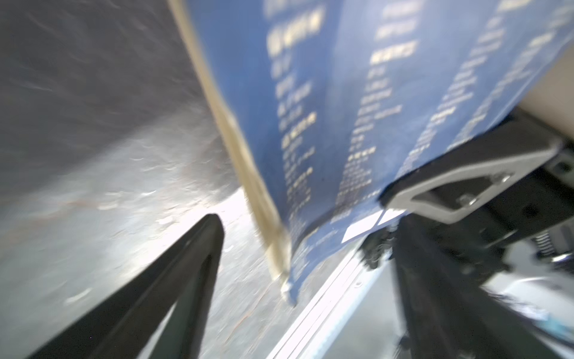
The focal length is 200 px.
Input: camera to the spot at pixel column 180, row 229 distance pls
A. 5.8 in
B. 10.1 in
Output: A. 5.8 in
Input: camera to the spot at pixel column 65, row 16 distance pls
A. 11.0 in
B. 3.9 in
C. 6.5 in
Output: B. 3.9 in
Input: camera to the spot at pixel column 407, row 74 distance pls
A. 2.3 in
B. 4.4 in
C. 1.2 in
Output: A. 2.3 in
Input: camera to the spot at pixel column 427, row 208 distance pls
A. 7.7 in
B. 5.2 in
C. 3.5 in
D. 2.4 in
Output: B. 5.2 in
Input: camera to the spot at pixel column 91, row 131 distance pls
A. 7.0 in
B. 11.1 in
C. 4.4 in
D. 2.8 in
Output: C. 4.4 in
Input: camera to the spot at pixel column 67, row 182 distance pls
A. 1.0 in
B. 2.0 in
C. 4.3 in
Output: C. 4.3 in
